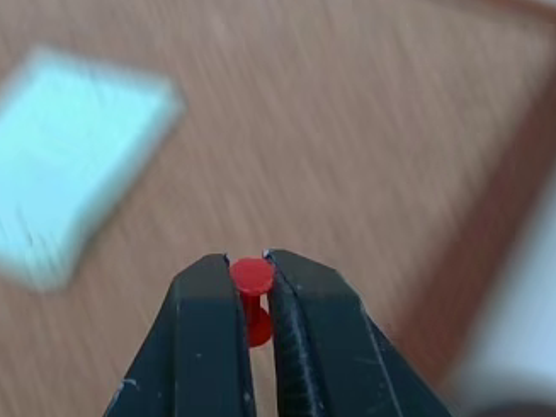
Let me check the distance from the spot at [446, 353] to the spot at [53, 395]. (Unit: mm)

88 millimetres

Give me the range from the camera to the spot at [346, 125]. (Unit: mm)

204 millimetres

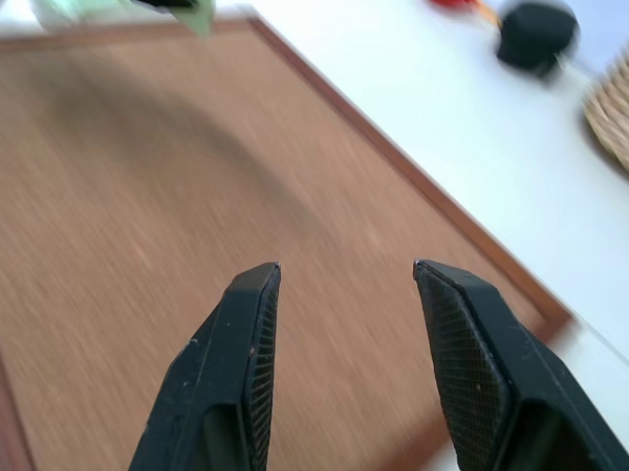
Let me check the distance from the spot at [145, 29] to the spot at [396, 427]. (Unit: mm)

355 millimetres

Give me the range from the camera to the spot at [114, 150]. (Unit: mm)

252 millimetres

